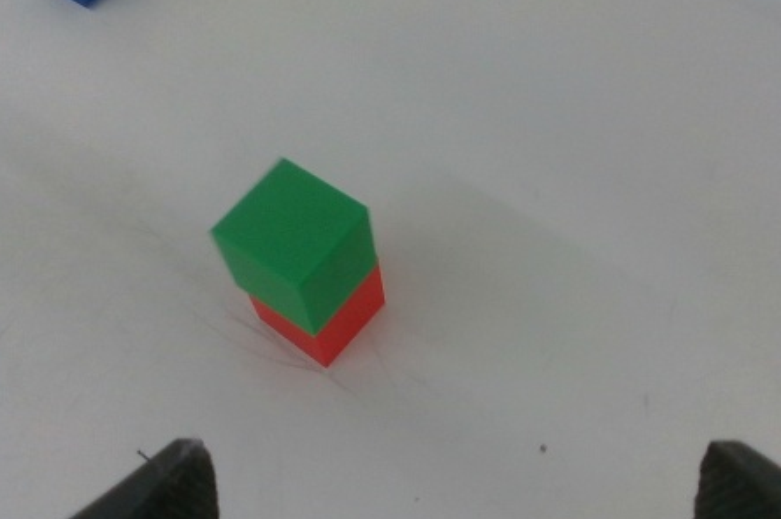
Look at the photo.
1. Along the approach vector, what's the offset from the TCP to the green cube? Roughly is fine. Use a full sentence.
The along-axis distance from the fingertips to the green cube works out to 9 inches.
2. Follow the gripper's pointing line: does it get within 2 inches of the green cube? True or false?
False
